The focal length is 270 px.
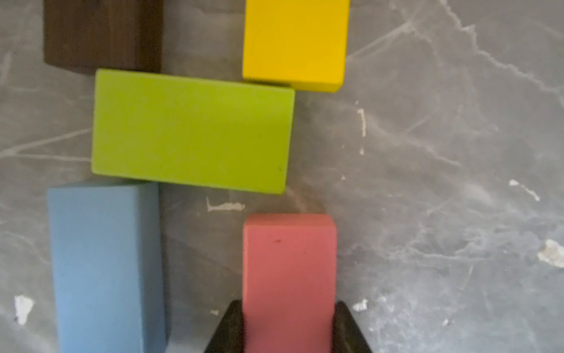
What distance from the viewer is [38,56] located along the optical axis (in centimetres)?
9.3

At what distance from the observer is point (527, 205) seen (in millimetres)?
94

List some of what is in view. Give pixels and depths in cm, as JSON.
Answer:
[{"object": "yellow block", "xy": [297, 3], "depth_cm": 7.6}, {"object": "salmon block", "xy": [289, 260], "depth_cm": 8.3}, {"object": "green block", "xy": [192, 129], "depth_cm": 8.1}, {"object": "grey-blue block", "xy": [108, 280], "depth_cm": 8.8}]

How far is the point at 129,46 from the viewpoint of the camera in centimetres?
7.9

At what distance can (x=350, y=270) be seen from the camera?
0.325ft

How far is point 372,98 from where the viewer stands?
9.1 centimetres

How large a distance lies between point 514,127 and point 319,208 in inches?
2.77

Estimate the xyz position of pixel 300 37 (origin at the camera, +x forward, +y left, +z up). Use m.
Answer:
(0.077, -0.005, 0.038)

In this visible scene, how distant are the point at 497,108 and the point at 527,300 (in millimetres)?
64

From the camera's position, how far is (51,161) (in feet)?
0.319

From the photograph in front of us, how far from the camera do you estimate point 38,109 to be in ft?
0.312

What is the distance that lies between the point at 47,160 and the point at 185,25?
6.7cm

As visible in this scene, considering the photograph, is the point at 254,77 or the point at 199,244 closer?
the point at 254,77

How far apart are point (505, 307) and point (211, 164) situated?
112mm

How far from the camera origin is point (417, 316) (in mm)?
100

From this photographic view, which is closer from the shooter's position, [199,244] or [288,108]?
[288,108]

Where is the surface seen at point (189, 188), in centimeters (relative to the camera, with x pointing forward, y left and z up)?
(9.7, 3.3, -0.4)
